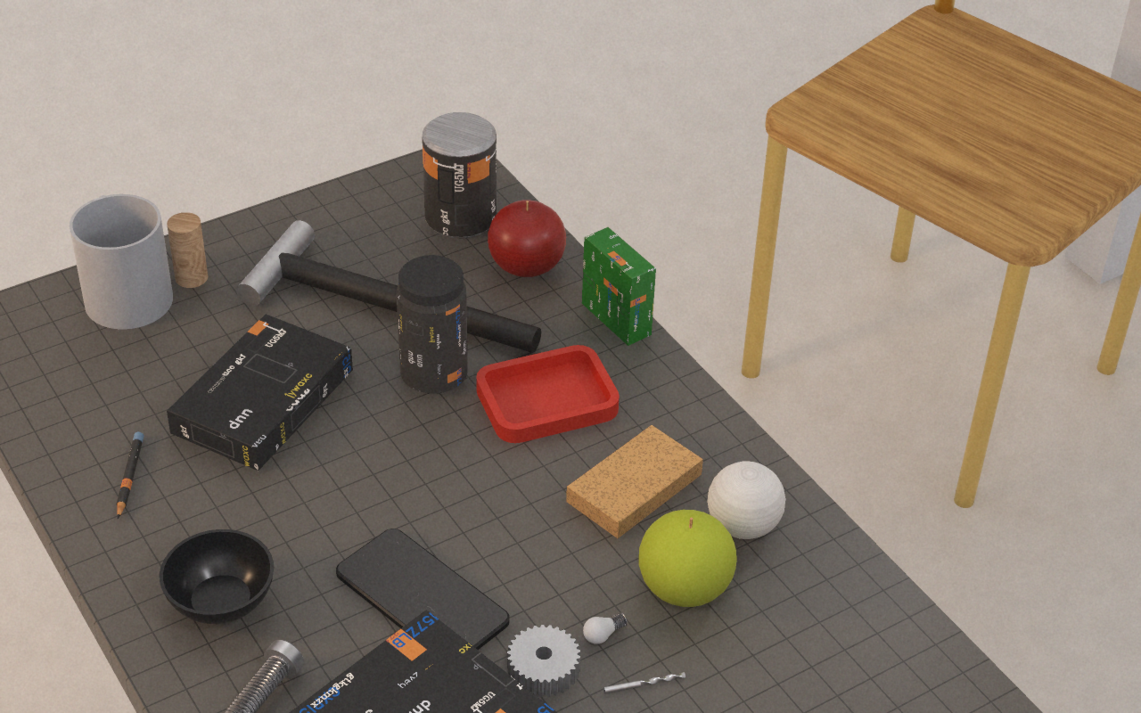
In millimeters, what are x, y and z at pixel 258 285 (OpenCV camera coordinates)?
(-303, -69, 1837)

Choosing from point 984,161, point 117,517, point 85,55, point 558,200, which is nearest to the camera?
point 117,517

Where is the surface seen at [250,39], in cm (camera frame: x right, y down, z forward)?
(-58.5, -57.9, 346.0)

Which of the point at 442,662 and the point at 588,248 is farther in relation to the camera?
the point at 588,248

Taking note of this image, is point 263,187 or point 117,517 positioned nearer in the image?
point 117,517

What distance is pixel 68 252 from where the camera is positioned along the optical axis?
2992mm

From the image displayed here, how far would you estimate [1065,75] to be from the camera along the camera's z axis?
8.547ft

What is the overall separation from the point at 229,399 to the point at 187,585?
20.3 cm

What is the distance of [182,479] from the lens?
1.68m

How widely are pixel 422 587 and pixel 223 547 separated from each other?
0.17 metres

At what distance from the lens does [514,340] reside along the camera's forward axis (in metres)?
1.80

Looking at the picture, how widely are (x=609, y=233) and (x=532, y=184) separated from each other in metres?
1.35

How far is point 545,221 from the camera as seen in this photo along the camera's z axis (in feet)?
6.08

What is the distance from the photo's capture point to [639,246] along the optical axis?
3.04 meters

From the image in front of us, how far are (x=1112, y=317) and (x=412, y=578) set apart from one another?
1.53 meters

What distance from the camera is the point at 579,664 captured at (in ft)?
4.98

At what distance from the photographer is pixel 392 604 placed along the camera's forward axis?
1.56 meters
